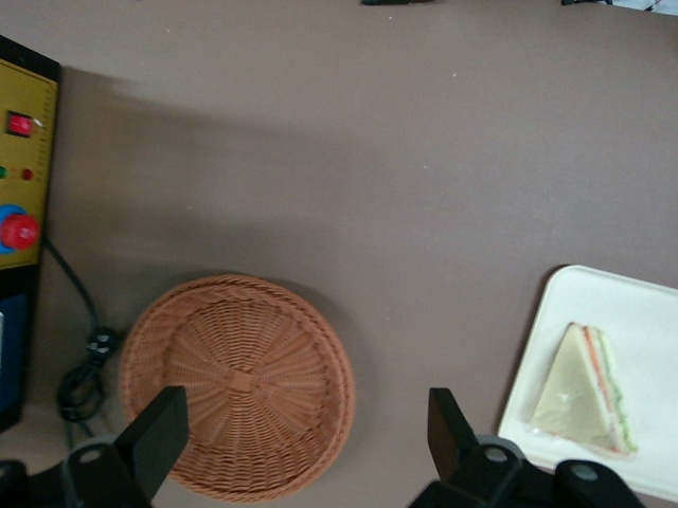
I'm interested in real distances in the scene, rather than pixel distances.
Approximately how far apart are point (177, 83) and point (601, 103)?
50.8 centimetres

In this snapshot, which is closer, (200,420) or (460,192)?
(460,192)

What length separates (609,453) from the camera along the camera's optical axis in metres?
0.532

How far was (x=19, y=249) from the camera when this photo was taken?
48.5 centimetres

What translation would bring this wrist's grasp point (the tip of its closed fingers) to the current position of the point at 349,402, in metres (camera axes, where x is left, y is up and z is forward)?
(-0.021, -0.118, 0.324)

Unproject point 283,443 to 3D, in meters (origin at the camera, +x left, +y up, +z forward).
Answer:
(0.078, -0.245, 0.543)

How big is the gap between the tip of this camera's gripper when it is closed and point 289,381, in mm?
389

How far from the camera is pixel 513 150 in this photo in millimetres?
490

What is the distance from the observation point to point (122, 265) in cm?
54.2

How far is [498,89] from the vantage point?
1.581 feet

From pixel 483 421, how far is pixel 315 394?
0.738 feet

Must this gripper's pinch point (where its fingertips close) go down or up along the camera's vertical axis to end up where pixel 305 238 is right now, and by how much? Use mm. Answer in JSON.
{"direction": "up", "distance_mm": 79}

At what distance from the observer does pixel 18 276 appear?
510mm

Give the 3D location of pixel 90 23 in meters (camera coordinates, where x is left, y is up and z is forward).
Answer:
(0.309, 0.290, 0.503)

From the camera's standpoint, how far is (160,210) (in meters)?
0.529

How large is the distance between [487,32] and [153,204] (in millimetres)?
460

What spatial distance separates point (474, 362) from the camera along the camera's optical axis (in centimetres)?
52.9

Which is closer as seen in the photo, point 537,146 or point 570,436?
point 537,146

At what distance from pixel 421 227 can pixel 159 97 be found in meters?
0.363

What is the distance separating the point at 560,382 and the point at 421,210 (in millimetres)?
285

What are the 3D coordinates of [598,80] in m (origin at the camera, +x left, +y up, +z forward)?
(-0.297, 0.208, 0.473)

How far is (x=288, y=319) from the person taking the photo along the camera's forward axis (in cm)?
52.3

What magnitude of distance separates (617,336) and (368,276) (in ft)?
1.048

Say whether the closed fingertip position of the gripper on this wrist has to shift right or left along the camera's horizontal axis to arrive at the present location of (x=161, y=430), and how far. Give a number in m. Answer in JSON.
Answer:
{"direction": "left", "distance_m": 0.043}
